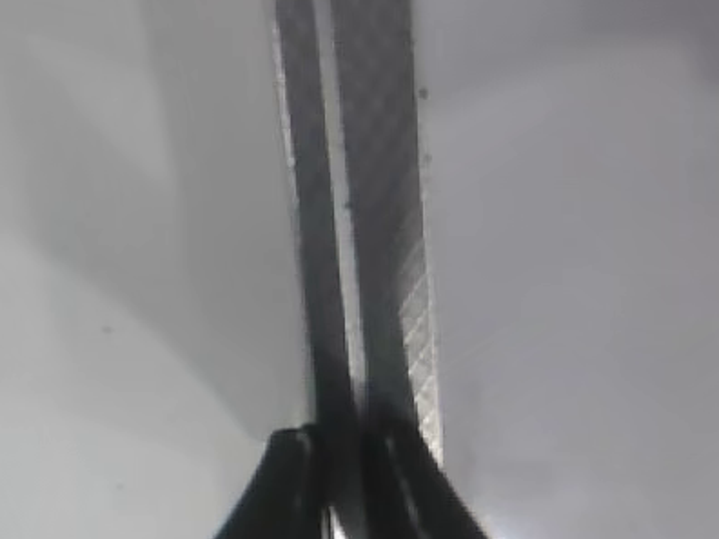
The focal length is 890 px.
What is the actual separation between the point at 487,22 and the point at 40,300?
0.219 feet

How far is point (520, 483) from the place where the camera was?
0.424 ft

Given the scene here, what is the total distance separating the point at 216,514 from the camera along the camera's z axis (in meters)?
0.13

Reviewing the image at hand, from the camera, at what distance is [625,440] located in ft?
0.42

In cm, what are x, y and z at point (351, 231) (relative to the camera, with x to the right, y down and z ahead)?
(-0.1, -0.5, 11.4)

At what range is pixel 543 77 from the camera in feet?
0.36

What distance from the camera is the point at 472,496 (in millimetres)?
130

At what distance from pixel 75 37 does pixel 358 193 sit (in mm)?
39

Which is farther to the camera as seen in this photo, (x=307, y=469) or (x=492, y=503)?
(x=492, y=503)

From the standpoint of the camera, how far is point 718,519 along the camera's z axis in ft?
0.44

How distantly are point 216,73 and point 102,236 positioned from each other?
2.6 centimetres

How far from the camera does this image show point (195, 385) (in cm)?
12.2

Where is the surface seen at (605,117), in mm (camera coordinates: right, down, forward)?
(30, -19, 112)

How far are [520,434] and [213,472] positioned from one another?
0.04 meters

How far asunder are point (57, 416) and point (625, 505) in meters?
0.08

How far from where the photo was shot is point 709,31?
0.11m

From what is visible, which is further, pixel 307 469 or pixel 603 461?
pixel 603 461

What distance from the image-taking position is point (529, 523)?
0.433 ft

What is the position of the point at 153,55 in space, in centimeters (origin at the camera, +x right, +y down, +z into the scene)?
(-2.5, -2.6, 10.7)
